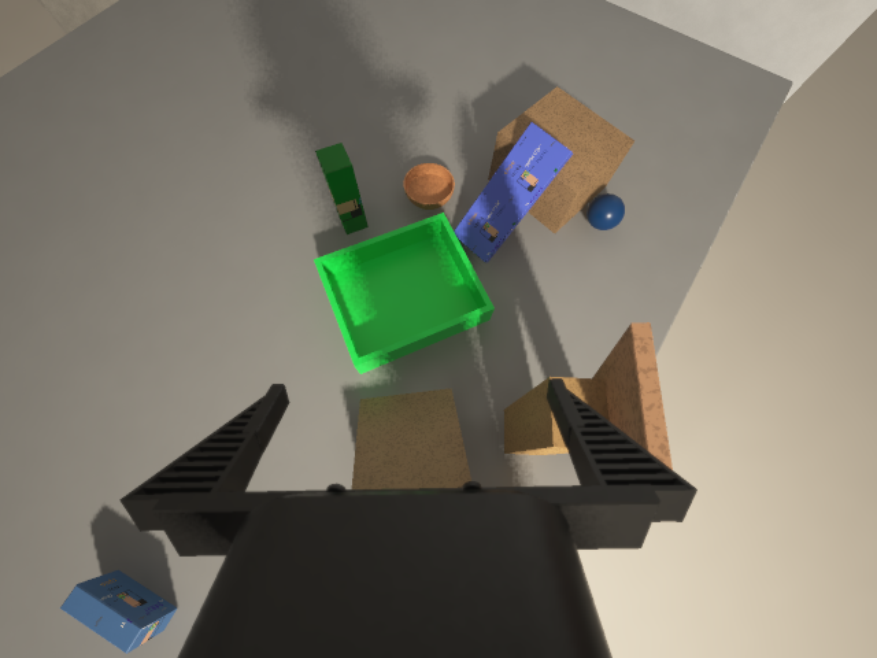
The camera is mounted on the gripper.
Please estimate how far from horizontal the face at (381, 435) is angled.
39 degrees
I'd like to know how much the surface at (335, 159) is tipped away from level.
0 degrees
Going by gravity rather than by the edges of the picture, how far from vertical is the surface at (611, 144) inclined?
90 degrees
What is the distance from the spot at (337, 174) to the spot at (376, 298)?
12.5 cm
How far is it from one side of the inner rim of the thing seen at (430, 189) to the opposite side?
5.6 cm
